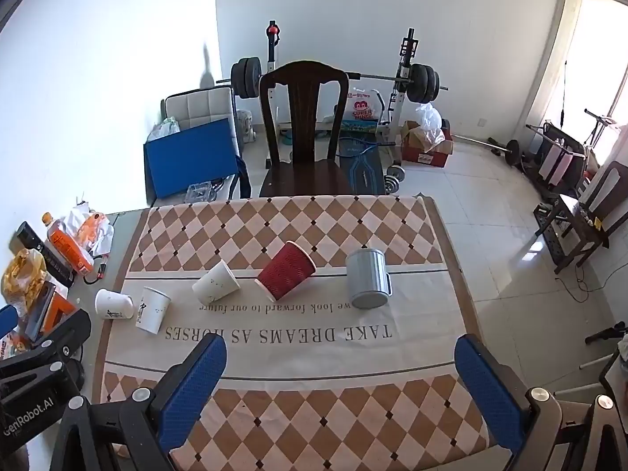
the grey mug how wide
I need it in cm. Just the number. -> 8.6
how long the grey mug in real life
I need it in cm. Just the number. -> 13.1
The white paper cup located at (115, 304) from the red ribbed cup located at (286, 269), distance, in cm? Just the number. -> 43.4
From the camera, how far is the grey mug, in cm? Just the number. -> 54.2
